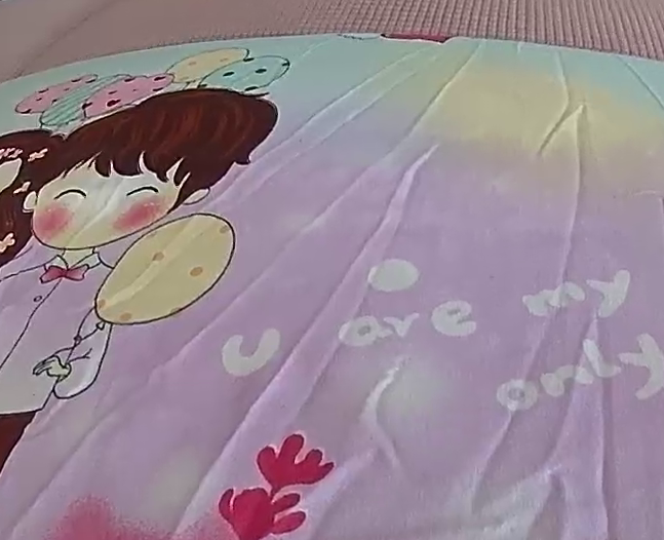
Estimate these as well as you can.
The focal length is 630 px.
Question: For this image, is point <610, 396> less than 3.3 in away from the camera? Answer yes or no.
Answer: No

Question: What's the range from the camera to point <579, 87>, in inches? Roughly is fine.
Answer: Point <579, 87> sits about 13 in away.

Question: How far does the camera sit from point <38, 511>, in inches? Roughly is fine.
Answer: Around 7 in.

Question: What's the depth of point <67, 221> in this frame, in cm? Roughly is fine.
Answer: That's 31 cm.

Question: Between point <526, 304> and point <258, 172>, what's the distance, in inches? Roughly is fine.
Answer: The distance is about 6 in.

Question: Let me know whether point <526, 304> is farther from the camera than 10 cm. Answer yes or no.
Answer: Yes

